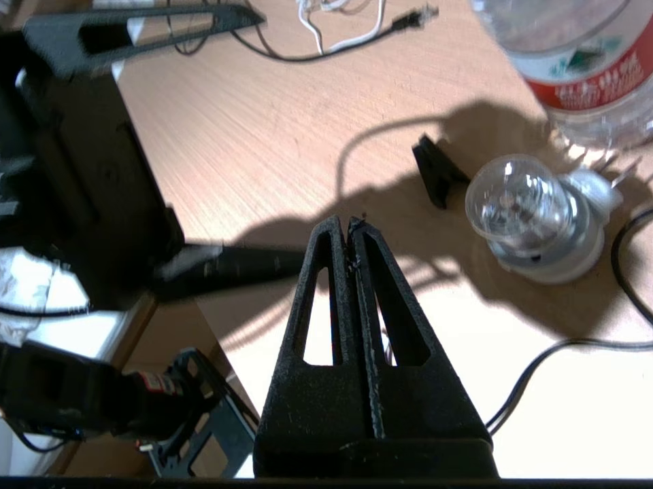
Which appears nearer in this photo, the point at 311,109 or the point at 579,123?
the point at 579,123

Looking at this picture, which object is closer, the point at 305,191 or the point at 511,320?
the point at 511,320

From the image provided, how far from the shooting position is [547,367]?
273 millimetres

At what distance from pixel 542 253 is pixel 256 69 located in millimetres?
489

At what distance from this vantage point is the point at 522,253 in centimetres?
25.1

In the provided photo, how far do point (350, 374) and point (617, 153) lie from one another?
276mm

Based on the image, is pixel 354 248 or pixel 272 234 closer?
pixel 354 248

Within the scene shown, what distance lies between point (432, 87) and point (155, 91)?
25.63 inches

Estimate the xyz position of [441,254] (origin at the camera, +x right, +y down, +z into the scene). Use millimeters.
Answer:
(87, 8, 342)

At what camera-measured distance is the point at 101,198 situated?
0.574 ft

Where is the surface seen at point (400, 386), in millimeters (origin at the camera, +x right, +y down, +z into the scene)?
(13, 25, 78)

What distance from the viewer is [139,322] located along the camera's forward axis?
1.367 meters

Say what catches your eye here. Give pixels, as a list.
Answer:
- thin white cord (362, 39)

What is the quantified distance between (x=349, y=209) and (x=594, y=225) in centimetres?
21.5

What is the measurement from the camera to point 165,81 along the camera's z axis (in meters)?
0.835

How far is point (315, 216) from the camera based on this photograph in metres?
0.448

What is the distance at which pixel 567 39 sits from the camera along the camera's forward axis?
0.193 m

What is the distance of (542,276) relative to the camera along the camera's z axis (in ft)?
0.887
